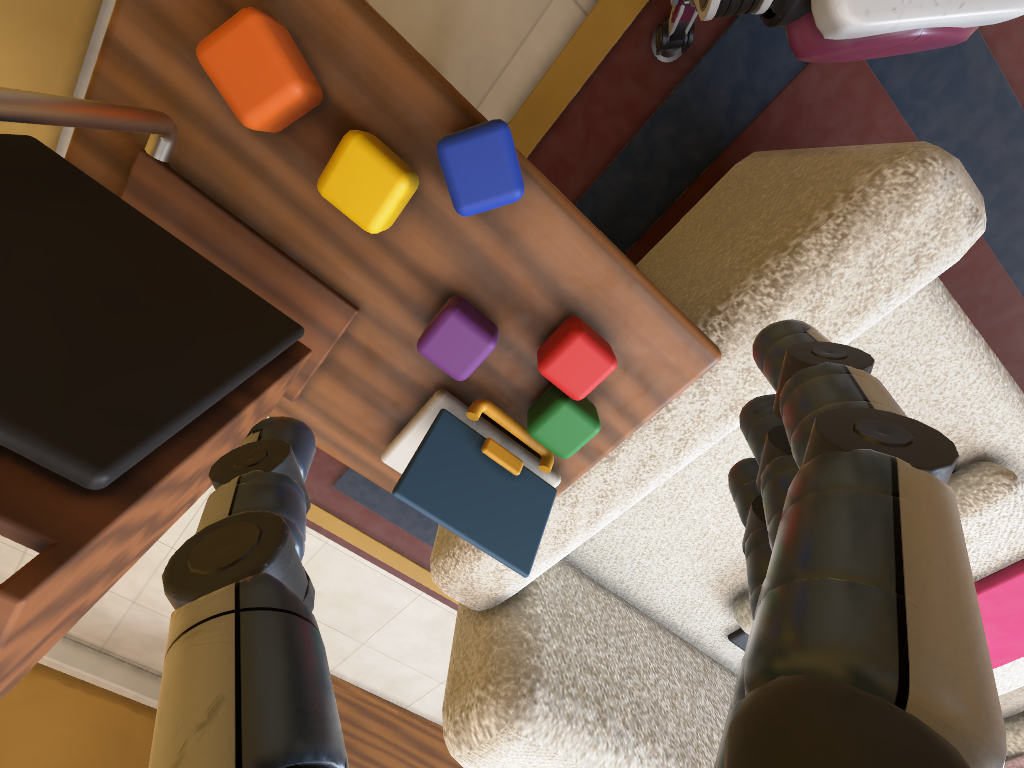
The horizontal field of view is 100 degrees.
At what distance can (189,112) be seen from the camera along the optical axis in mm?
363

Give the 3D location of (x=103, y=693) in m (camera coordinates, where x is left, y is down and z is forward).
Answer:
(1.935, 1.466, 2.043)

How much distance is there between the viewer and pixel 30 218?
0.756 feet

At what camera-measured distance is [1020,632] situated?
3.028ft

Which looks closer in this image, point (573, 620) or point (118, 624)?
point (573, 620)

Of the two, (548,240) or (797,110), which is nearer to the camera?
(548,240)

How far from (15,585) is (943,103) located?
1.55 metres

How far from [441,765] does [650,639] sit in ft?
6.01

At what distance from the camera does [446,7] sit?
936 mm

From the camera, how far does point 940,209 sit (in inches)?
19.22

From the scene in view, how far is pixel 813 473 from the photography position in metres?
0.06

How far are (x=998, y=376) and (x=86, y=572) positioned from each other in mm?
1220

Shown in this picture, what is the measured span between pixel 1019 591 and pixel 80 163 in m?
1.61

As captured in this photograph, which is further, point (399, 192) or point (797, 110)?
point (797, 110)

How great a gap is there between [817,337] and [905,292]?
608mm

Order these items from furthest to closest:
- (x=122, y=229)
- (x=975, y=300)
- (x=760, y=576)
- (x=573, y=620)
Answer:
1. (x=975, y=300)
2. (x=573, y=620)
3. (x=122, y=229)
4. (x=760, y=576)

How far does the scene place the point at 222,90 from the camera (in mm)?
315

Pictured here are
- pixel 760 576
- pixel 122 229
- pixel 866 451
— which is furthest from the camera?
pixel 122 229

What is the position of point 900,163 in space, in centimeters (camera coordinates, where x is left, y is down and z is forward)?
(-44.4, -25.2, 49.3)

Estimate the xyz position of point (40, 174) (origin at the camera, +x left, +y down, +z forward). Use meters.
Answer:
(0.280, -0.124, 0.256)

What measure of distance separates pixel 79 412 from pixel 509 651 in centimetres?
74.4

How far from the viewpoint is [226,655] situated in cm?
6.4

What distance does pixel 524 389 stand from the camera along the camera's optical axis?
0.47 metres
